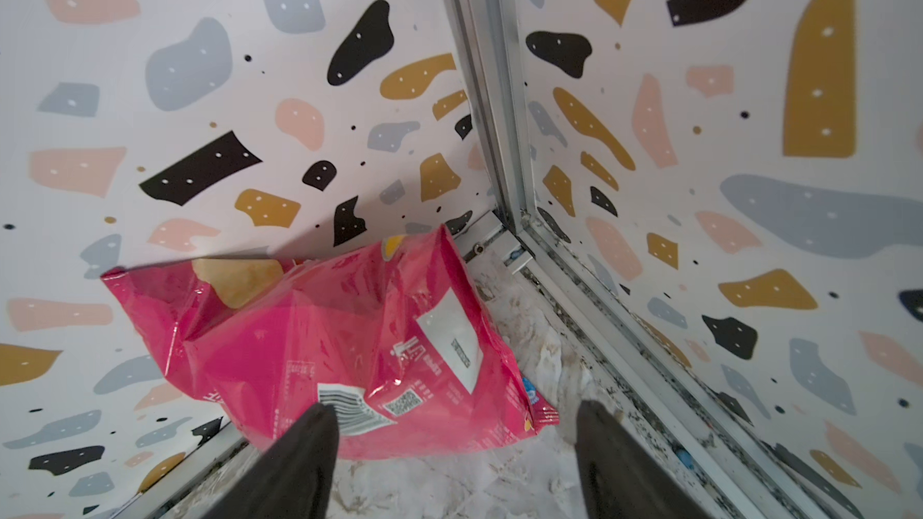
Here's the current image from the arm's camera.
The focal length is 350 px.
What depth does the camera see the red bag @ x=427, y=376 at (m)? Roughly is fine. 0.15
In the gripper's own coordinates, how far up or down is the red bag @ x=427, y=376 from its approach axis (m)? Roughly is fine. down 0.04
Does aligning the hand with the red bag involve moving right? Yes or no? No.
